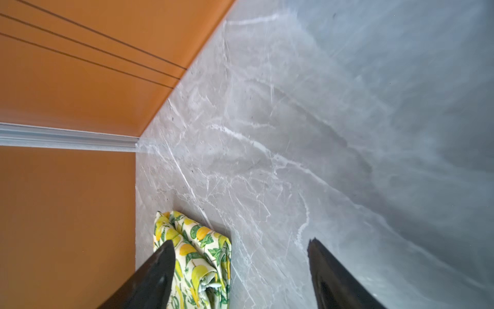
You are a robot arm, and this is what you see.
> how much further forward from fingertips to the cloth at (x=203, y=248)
I'd say 7.9 cm.
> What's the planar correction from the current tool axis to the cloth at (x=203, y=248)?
It's 4.9 cm to the left and 10.9 cm down.
